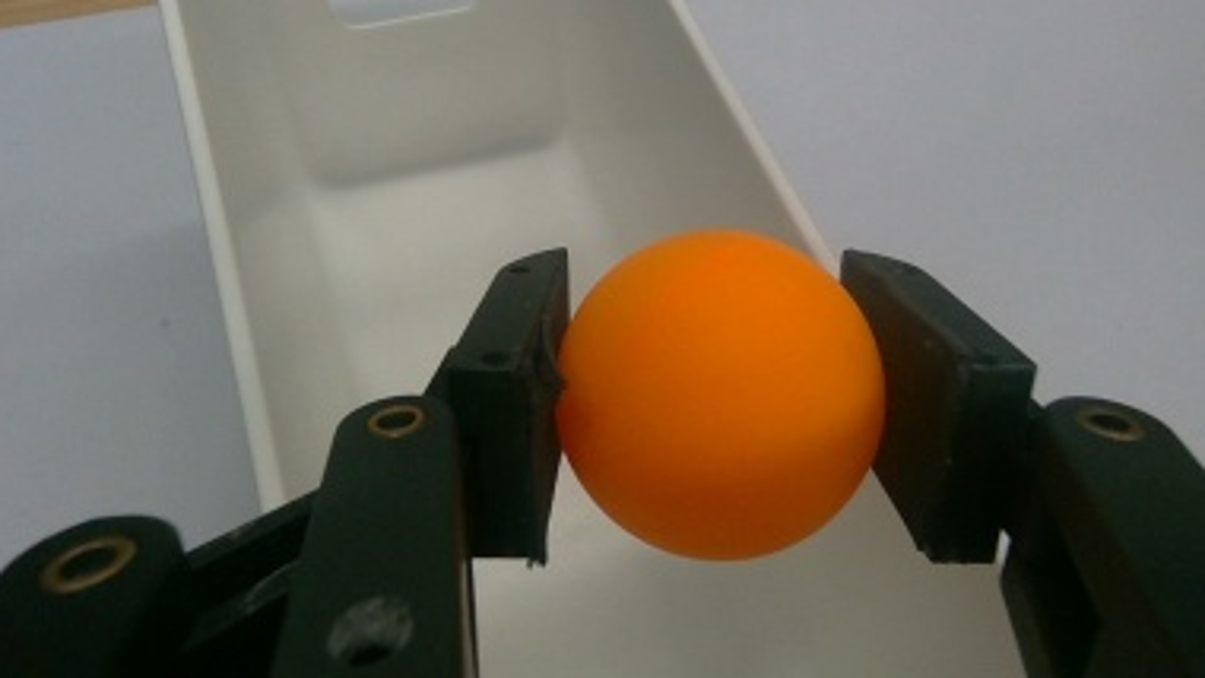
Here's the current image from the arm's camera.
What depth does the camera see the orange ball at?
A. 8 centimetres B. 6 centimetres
A
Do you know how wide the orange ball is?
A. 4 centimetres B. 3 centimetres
A
